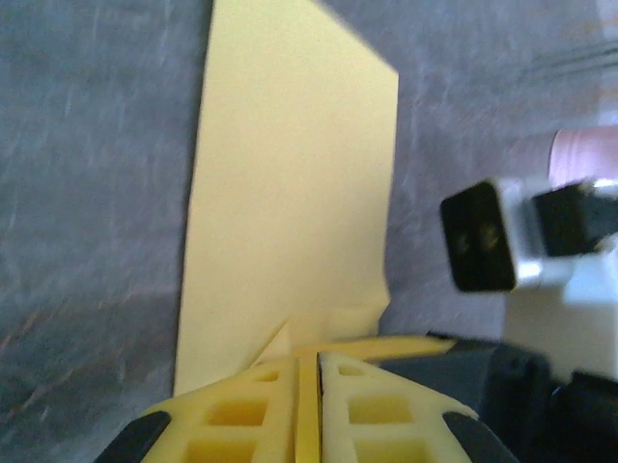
Between the yellow paper seen at (290, 193) and the spot at (96, 296), the one lying at greater depth is the yellow paper seen at (290, 193).
Between the spot at (147, 54) and the spot at (273, 206), the one lying at greater depth is the spot at (273, 206).
Between the spot at (551, 267) and the spot at (194, 23), the one lying at greater depth is the spot at (551, 267).
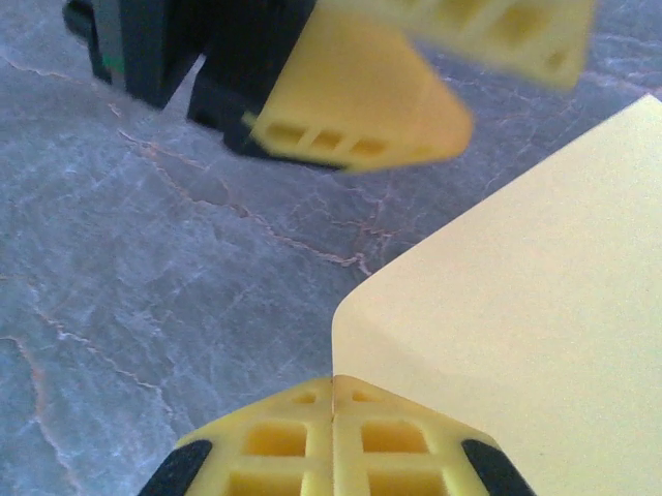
Between the spot at (471, 225) and the spot at (175, 58), the one lying at greater depth is the spot at (471, 225).
Between the spot at (216, 78) and the paper seen at (528, 300), the one lying at greater depth is the paper seen at (528, 300).
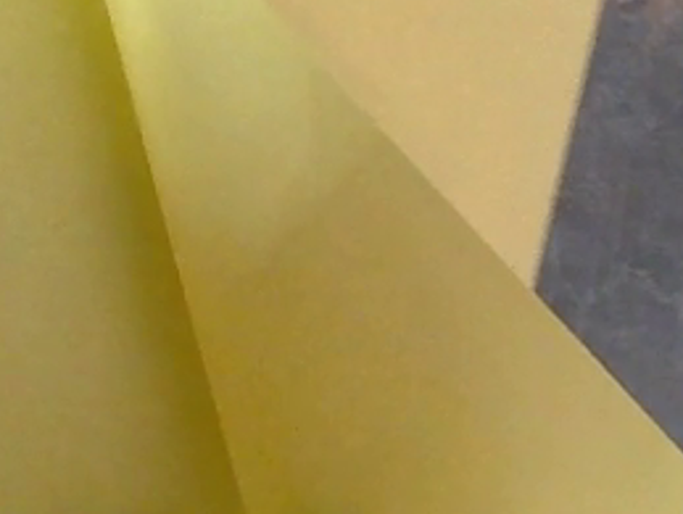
Between the spot at (494, 143) and the spot at (233, 6), the one lying at greater depth is the spot at (494, 143).
Between the spot at (72, 83) and the spot at (607, 72), the one lying at greater depth is the spot at (607, 72).
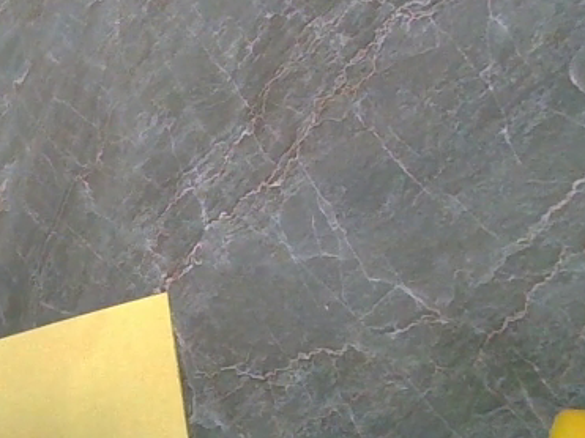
Between the spot at (440, 145) and the spot at (240, 229), the one lying at greater depth is the spot at (240, 229).
